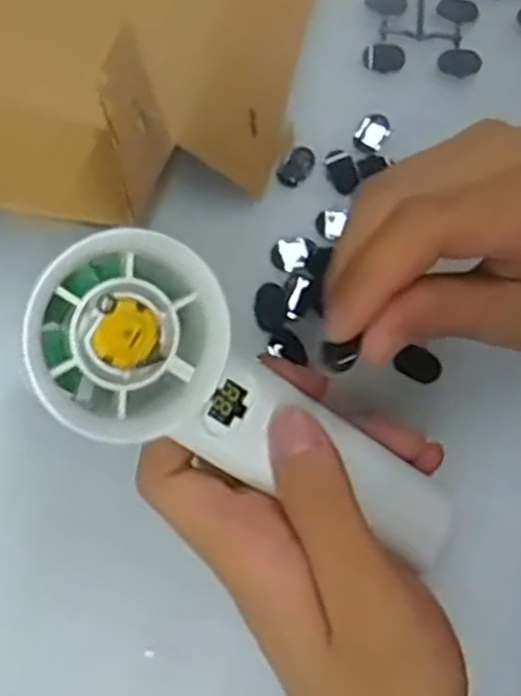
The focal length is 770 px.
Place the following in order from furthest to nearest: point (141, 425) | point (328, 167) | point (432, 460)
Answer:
1. point (328, 167)
2. point (432, 460)
3. point (141, 425)

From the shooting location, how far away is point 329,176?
0.331m

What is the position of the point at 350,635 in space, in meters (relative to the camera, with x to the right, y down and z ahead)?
(0.024, 0.074, 0.220)

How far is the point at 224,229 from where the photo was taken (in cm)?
32.3

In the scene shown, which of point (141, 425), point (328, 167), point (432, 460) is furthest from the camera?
point (328, 167)

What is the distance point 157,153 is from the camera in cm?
28.4

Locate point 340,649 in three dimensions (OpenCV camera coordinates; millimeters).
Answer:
(21, 78, 222)

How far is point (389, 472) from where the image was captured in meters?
0.264

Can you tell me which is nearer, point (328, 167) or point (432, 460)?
point (432, 460)

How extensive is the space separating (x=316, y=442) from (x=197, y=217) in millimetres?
126

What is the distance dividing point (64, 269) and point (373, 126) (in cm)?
18.3

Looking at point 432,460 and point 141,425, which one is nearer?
point 141,425

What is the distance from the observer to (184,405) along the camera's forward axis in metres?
0.225

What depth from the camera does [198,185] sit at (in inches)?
12.54

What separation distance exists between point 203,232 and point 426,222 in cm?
13.3

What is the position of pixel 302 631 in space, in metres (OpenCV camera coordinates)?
(0.011, 0.075, 0.228)

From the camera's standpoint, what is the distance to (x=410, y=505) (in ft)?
0.869

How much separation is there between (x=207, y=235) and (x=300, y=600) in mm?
151

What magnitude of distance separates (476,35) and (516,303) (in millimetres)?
173

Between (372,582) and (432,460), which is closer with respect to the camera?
(372,582)

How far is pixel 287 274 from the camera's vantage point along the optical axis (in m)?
0.323

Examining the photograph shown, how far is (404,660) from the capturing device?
220 millimetres

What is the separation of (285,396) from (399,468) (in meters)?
0.053
